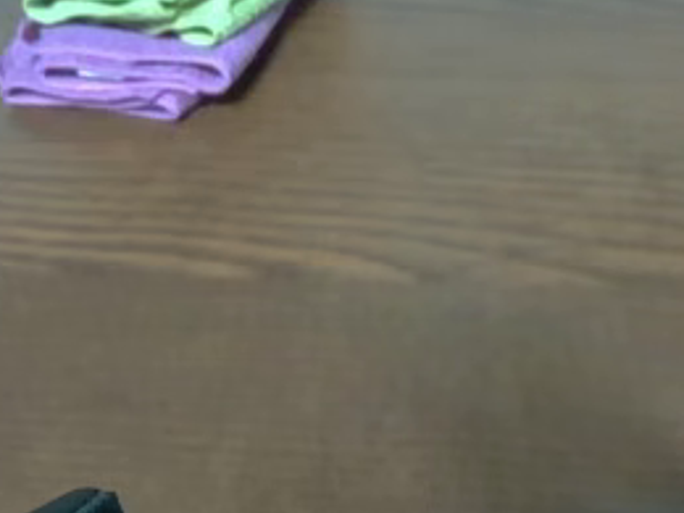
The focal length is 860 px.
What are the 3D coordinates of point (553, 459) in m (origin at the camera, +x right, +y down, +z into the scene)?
(0.067, 0.064, 0.265)

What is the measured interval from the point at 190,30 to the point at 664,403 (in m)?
0.280

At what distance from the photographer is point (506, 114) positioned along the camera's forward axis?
402 mm

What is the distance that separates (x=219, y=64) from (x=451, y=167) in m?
0.120

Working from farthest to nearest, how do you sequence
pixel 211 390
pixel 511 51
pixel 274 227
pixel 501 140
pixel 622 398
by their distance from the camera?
pixel 511 51 → pixel 501 140 → pixel 274 227 → pixel 211 390 → pixel 622 398

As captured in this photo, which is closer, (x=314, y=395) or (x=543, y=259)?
(x=314, y=395)

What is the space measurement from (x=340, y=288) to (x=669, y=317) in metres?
0.124

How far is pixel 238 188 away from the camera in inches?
15.09

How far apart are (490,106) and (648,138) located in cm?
7.8

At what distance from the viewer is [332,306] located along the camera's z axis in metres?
0.325

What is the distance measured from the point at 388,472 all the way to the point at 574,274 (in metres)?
0.108

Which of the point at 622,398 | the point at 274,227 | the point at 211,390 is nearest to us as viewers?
the point at 622,398

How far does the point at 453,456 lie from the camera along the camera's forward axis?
27.1 centimetres

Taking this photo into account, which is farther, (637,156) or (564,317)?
(637,156)

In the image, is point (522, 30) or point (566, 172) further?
point (522, 30)

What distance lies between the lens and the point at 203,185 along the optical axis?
0.387 meters

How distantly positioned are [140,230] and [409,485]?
0.165 meters

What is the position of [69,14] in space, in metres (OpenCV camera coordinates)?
(-0.124, -0.114, 0.429)

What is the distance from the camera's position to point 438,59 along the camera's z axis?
44.3cm

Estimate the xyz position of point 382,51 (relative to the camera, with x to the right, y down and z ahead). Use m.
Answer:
(0.023, -0.109, 0.455)

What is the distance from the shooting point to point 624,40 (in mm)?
439

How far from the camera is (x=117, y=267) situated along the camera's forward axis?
1.166 feet

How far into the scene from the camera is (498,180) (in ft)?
1.208
